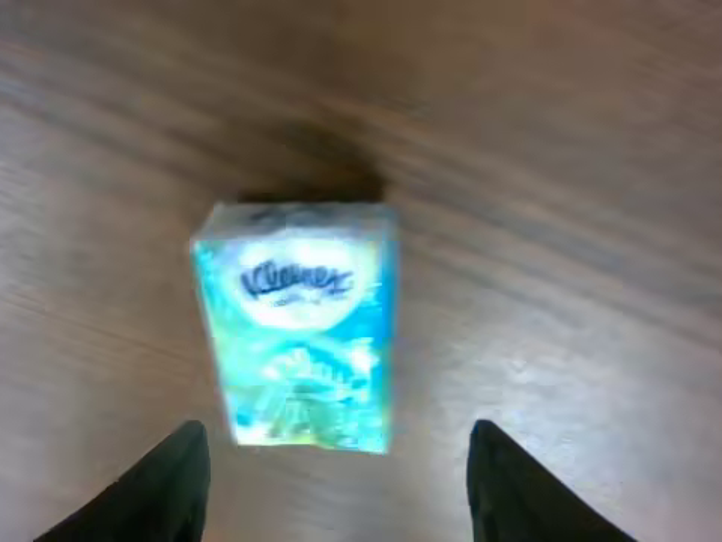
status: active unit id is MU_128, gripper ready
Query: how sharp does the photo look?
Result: pretty blurry and soft
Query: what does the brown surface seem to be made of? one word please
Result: wood
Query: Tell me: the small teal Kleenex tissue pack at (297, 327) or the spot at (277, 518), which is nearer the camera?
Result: Measured from the camera, the closer of the small teal Kleenex tissue pack at (297, 327) and the spot at (277, 518) is the small teal Kleenex tissue pack at (297, 327).
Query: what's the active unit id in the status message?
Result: the active unit id is MU_128.
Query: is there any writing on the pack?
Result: yes, it has a brand name printed on it.
